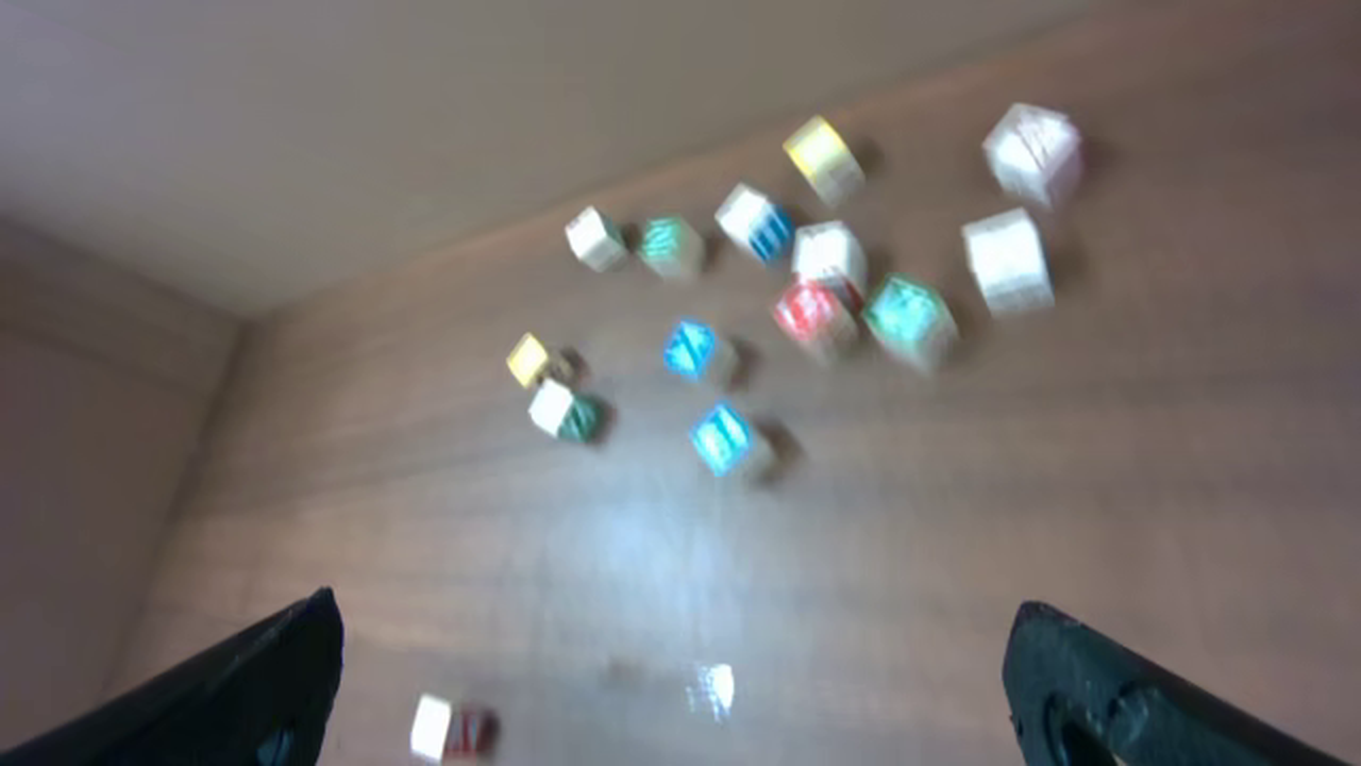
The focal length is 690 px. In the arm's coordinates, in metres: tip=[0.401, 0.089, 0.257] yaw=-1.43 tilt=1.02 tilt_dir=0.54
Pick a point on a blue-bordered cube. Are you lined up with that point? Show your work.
Blue-bordered cube: pixel (753, 222)
Where the gripper would land, going straight down: (1001, 705)
Offset right in the image ≈ -0.087 m
Offset up in the image ≈ 0.277 m
Image right, in the arm's axes = (cos(yaw), sin(yaw)) = (cos(-1.43), sin(-1.43)) = (0.140, -0.990)
Image up, in the arm's axes = (-sin(yaw), cos(yaw)) = (0.990, 0.140)
Move = offset right × image right + offset up × image up = -0.087 × (0.140, -0.990) + 0.277 × (0.990, 0.140) = (0.262, 0.125) m
New position = tip + move = (0.401, 0.089) + (0.262, 0.125) = (0.663, 0.214) m
Distance to move = √(0.262² + 0.125²) = 0.290 m
Lined up (within 0.02 m)? 0.290 ≥ 0.02, so no
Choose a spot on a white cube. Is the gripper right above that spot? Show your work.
White cube: pixel (1032, 147)
Where the gripper would land, going straight down: (1001, 705)
Offset right in the image ≈ 0.071 m
Offset up in the image ≈ 0.259 m
Image right, in the arm's axes = (cos(yaw), sin(yaw)) = (cos(-1.43), sin(-1.43)) = (0.140, -0.990)
Image up, in the arm's axes = (-sin(yaw), cos(yaw)) = (0.990, 0.140)
Move = offset right × image right + offset up × image up = 0.071 × (0.140, -0.990) + 0.259 × (0.990, 0.140) = (0.266, -0.034) m
New position = tip + move = (0.401, 0.089) + (0.266, -0.034) = (0.667, 0.055) m
Distance to move = √(0.266² + (-0.034)²) = 0.268 m
Lined up (within 0.02 m)? 0.268 ≥ 0.02, so no
